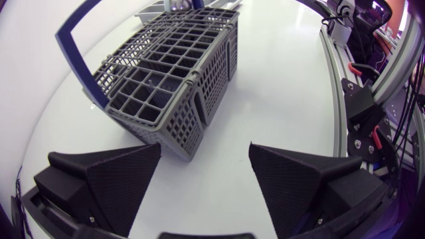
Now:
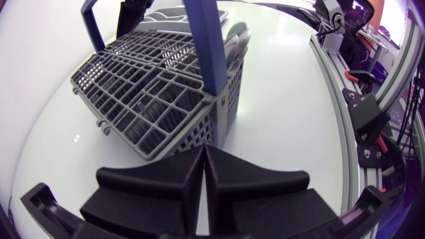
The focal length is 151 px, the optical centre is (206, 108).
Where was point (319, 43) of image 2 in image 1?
[327, 34]
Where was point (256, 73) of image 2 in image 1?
[260, 56]
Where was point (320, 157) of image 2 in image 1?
[310, 140]
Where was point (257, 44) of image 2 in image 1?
[266, 30]
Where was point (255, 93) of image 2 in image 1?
[255, 74]
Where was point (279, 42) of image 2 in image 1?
[288, 30]
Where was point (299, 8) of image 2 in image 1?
[318, 0]
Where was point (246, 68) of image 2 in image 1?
[251, 51]
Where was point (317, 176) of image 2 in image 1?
hidden
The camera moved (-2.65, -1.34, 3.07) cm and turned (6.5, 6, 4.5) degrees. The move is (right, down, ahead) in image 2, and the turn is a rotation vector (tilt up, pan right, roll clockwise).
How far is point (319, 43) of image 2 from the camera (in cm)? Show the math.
Match in image 1: (327, 34)
Lens distortion: too large to triangulate
Depth ~ 32.1 cm
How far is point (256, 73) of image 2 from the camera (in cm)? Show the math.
Match in image 1: (260, 56)
Lens distortion: too large to triangulate
Depth ~ 30.3 cm
